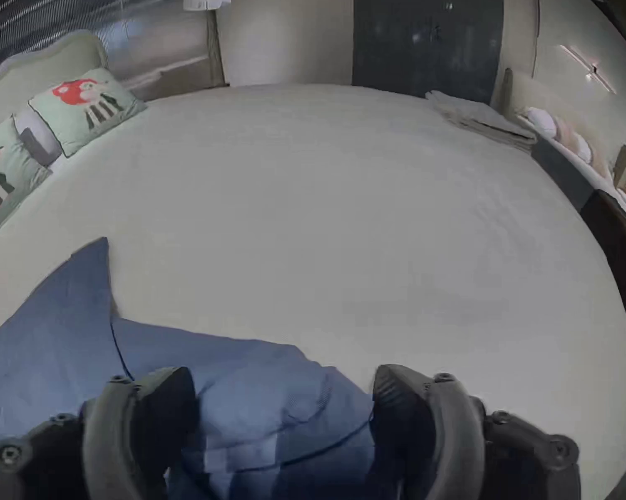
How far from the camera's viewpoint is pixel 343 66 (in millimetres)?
1841

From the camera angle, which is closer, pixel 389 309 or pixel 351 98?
pixel 389 309

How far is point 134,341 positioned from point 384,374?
0.660 feet

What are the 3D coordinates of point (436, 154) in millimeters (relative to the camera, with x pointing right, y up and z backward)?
(208, 160, -344)

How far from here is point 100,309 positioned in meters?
0.151

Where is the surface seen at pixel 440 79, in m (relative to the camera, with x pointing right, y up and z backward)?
(1.277, 1.650, -1.705)

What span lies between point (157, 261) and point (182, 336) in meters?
0.070

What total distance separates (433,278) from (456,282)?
2.2cm

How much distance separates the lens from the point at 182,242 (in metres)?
0.193

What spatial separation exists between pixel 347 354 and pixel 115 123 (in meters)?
1.065

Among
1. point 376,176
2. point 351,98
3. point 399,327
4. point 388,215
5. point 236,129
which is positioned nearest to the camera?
point 399,327

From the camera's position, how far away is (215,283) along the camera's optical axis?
165 mm

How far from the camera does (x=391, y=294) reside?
0.165m

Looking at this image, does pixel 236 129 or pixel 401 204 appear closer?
pixel 401 204

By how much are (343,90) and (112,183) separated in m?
0.716

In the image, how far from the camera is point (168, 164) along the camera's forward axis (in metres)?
0.306

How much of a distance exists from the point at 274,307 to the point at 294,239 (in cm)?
6.5

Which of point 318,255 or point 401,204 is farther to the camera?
point 401,204

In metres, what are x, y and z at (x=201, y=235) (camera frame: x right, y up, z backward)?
(-0.101, 0.014, -0.199)

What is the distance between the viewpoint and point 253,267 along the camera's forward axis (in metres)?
0.178

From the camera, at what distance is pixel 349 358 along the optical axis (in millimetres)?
133

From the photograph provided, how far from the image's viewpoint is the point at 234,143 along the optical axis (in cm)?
34.3

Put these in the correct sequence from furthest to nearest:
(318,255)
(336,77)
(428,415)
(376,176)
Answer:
1. (336,77)
2. (376,176)
3. (318,255)
4. (428,415)
